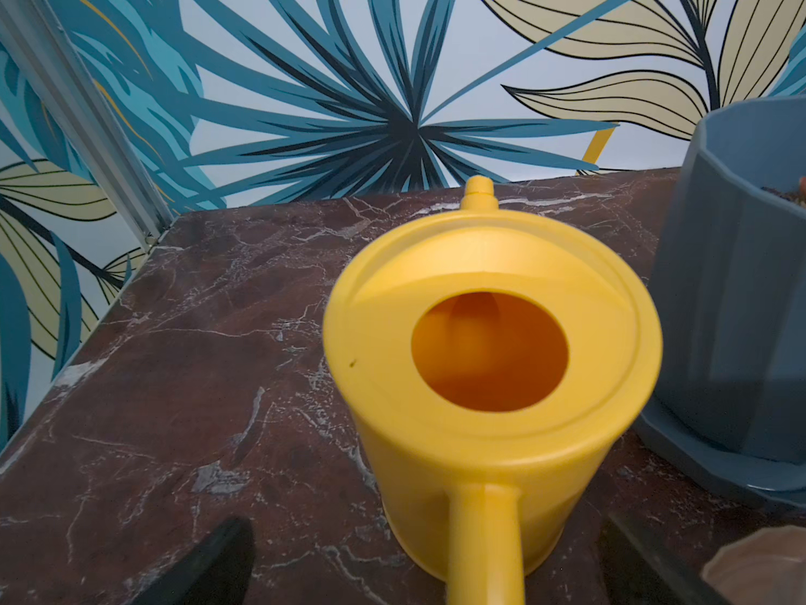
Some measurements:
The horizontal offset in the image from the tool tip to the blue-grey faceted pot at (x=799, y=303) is 12cm to the right.
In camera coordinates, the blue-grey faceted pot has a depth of 12cm.
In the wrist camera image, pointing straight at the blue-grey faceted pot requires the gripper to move up.
